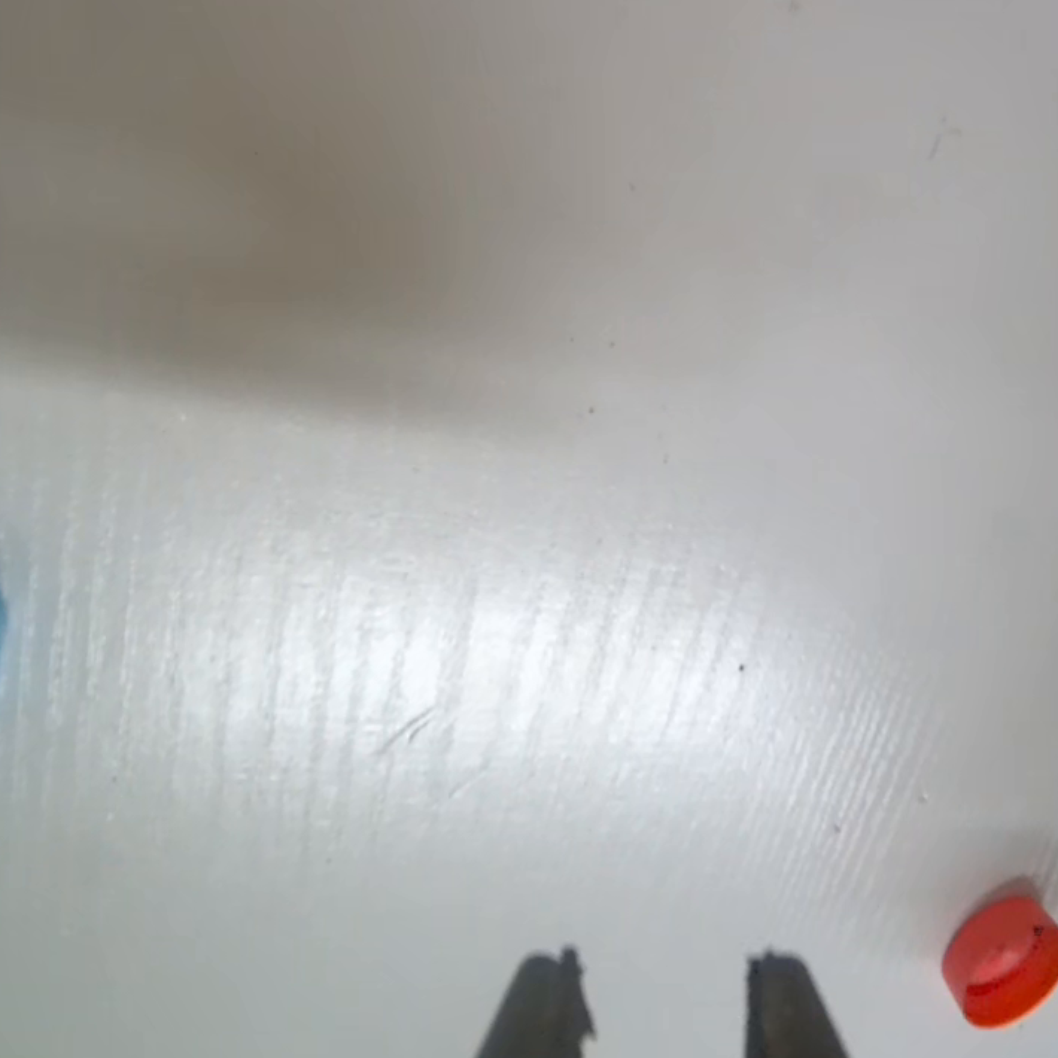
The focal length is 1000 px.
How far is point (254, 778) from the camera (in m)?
0.136
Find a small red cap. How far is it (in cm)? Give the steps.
Pixel: (1002, 964)
Opposite edges: (956, 996), (1055, 922)
Size in the image = sqrt((1055 - 956)**2 + (996 - 922)**2) = 124 px
Physical size ~ 2.5 cm
Distance = focal length * physical size / size in the image = 1000 * 2.5 / 124 = 20.2 cm
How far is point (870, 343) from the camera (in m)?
0.143
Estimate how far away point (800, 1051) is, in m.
0.079
